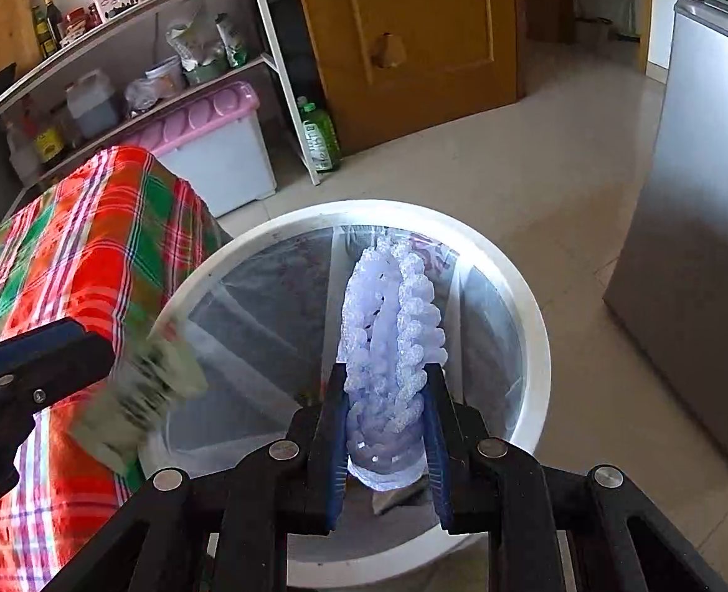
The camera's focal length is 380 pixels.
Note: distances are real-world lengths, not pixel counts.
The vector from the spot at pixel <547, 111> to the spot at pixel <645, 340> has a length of 1.09 m.
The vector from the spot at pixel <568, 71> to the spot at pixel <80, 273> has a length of 2.17 m.
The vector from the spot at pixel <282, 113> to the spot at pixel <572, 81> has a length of 1.37 m.
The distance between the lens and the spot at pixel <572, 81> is 1.45 m.
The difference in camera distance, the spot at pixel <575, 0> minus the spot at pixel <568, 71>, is 0.24 m.
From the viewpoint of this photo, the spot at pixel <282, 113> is 1.29 m away.
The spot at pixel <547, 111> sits 1.27 m from the camera.
